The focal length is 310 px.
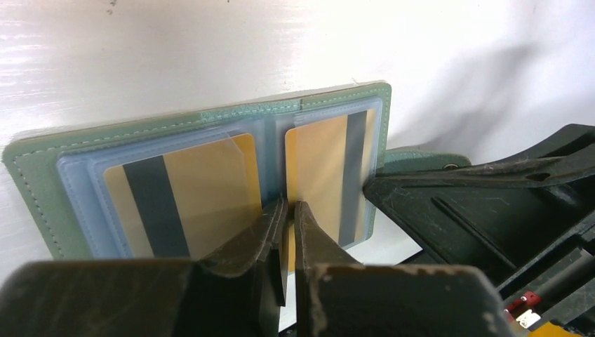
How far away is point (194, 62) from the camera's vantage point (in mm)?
109

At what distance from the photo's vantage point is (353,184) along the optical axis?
0.18 meters

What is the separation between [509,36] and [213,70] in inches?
8.05

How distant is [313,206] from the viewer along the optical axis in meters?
0.17

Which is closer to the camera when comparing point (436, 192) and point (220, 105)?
point (220, 105)

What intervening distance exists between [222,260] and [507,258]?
0.14m

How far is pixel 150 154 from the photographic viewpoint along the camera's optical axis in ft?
0.36

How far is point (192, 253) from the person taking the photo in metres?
0.14

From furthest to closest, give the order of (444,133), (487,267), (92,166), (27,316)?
(444,133), (487,267), (92,166), (27,316)

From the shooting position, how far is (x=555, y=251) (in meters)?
0.14

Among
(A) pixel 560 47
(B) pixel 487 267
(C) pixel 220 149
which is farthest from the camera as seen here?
(A) pixel 560 47

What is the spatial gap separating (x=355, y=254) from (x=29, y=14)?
200 mm

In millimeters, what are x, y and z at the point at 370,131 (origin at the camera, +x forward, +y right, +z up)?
(166, 37, 22)

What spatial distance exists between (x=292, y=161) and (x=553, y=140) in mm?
145

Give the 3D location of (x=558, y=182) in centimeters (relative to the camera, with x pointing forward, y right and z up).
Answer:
(13.2, 11.3, -0.5)

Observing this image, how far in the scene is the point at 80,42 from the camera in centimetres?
9.0

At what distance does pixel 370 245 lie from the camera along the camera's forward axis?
220 mm

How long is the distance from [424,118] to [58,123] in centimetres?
18.4

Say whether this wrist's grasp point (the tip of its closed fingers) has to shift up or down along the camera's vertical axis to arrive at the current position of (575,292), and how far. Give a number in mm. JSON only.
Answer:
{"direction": "down", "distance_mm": 36}

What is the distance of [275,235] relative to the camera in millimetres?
98

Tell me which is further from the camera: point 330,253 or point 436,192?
point 436,192

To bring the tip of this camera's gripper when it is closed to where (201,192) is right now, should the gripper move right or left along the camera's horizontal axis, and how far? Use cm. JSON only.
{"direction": "left", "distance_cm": 3.7}

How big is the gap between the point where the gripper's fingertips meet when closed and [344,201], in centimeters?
4.1

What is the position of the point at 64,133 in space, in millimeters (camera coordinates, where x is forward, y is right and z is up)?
(96, -76, 12)

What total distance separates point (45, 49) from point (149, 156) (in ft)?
0.14

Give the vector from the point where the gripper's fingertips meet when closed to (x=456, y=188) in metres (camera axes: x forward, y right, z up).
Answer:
(0.005, 0.084, 0.008)

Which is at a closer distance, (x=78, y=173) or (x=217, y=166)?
(x=78, y=173)
